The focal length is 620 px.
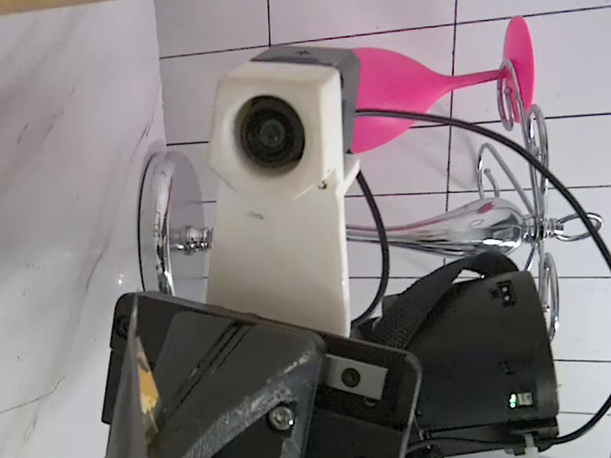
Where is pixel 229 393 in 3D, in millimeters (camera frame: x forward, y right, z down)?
(153, -20, 39)

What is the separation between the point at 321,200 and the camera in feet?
0.527

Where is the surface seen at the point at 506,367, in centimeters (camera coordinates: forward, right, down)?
(25.1, 7.1, 5.0)

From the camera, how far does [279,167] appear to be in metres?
0.161

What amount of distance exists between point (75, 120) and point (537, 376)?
28.6cm

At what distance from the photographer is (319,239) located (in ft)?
0.541

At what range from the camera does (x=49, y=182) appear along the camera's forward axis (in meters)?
0.335

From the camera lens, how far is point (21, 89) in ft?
1.001

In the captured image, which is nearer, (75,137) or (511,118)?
(75,137)

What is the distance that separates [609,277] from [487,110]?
18.9cm

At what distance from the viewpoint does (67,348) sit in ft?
1.149

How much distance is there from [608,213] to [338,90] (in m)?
0.552

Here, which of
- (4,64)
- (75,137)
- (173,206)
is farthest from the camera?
(173,206)

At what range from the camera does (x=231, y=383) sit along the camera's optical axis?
0.512 feet

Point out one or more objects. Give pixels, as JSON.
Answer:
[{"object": "pink glass", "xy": [390, 95]}]

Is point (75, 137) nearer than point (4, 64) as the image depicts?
No

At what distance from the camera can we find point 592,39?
24.38 inches
